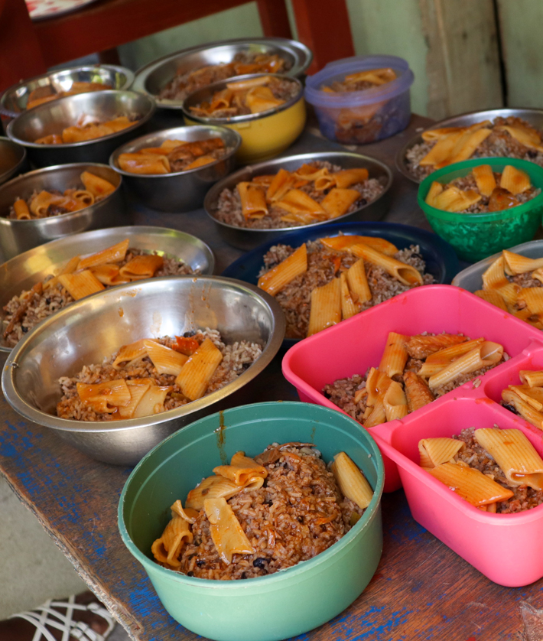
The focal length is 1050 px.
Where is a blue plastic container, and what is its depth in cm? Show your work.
Position in the image: (361, 104)
Edges: (313, 106), (409, 95)
Size in the image = √((409 − 313)² + (106 − 95)²) = 97 px
Actual size ≈ 10.6 cm
Depth = focal length × actual size / size in the image = 1050 × 10.6 / 97 = 114.7 cm
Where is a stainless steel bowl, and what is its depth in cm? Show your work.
Position in the image: (291, 165)
Edges: (208, 214), (391, 174)
Size in the image = √((391 − 208)² + (214 − 174)²) = 187 px
Actual size ≈ 18.8 cm
Depth = focal length × actual size / size in the image = 1050 × 18.8 / 187 = 105.6 cm
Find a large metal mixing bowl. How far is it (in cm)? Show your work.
Position in the image: (70, 117)
Edges: (14, 140), (154, 106)
Size in the image = √((154 − 14)² + (140 − 106)²) = 144 px
Actual size ≈ 17.6 cm
Depth = focal length × actual size / size in the image = 1050 × 17.6 / 144 = 128.3 cm
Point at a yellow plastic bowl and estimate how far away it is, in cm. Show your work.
Position in the image: (256, 125)
Edges: (183, 110), (302, 130)
Size in the image = √((302 − 183)² + (130 − 110)²) = 121 px
Actual size ≈ 13.3 cm
Depth = focal length × actual size / size in the image = 1050 × 13.3 / 121 = 115.4 cm
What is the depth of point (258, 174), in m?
1.093
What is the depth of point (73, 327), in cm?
88.6
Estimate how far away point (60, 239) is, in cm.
101.4
